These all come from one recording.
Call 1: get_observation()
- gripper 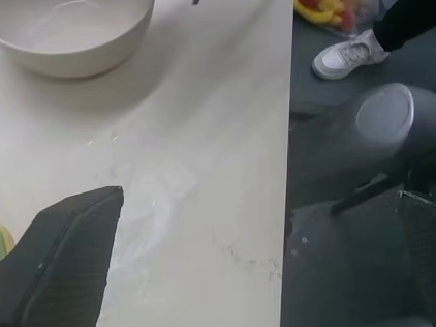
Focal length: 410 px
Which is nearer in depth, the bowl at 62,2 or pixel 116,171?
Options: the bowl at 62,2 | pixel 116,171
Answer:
pixel 116,171
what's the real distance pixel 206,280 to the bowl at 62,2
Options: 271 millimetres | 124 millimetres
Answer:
271 millimetres
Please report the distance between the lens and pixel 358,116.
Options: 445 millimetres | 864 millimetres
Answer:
445 millimetres
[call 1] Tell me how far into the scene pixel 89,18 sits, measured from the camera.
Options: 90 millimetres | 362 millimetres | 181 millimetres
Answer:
362 millimetres
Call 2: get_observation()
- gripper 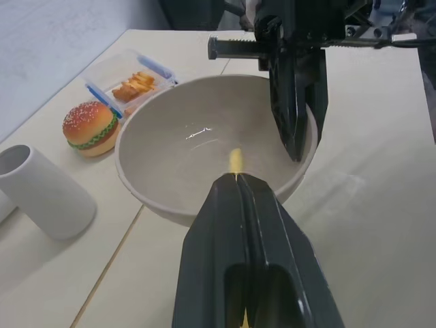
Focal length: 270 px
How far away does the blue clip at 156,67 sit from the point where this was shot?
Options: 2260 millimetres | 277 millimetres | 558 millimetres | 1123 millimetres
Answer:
558 millimetres
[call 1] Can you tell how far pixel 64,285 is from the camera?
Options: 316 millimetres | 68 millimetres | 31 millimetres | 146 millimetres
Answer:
68 millimetres
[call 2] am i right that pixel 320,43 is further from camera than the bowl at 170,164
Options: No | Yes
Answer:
No
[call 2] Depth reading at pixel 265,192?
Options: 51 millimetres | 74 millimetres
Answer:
74 millimetres
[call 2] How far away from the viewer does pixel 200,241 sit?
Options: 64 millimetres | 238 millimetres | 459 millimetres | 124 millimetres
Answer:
64 millimetres
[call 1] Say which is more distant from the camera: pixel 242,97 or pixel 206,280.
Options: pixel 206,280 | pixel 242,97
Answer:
pixel 242,97
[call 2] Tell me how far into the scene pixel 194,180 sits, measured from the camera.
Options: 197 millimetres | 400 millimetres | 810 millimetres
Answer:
197 millimetres
